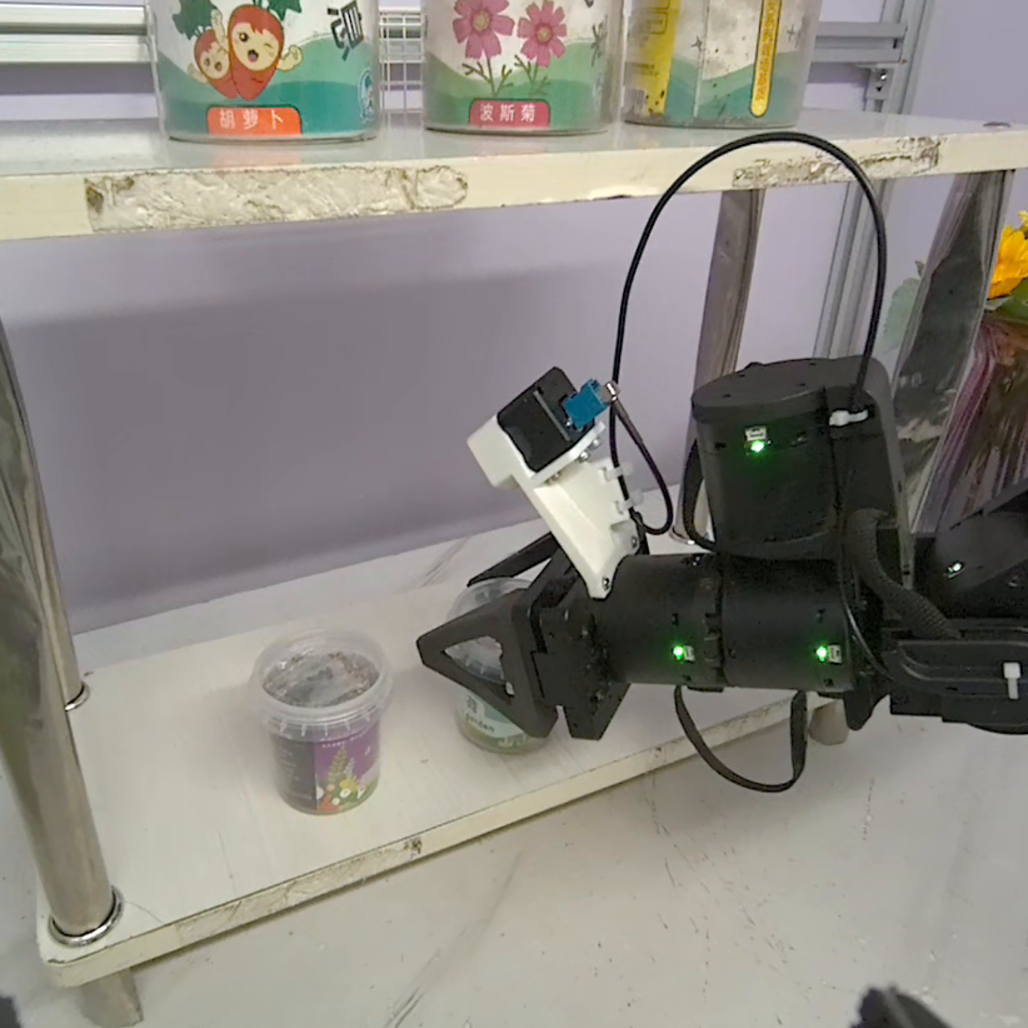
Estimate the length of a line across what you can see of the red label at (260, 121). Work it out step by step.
Physical size ≈ 3.2 cm
Edges: (208, 121), (300, 121)
Size in the image = 300 - 208 = 92 px
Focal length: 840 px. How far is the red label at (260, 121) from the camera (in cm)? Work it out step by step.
Depth = focal length * physical size / size in the image = 840 * 3.2 / 92 = 29.2 cm
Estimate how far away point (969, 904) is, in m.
0.456
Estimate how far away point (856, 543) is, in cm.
31.7
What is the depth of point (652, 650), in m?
0.370
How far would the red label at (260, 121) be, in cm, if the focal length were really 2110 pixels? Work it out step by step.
Depth = focal length * physical size / size in the image = 2110 * 3.2 / 92 = 73.4 cm
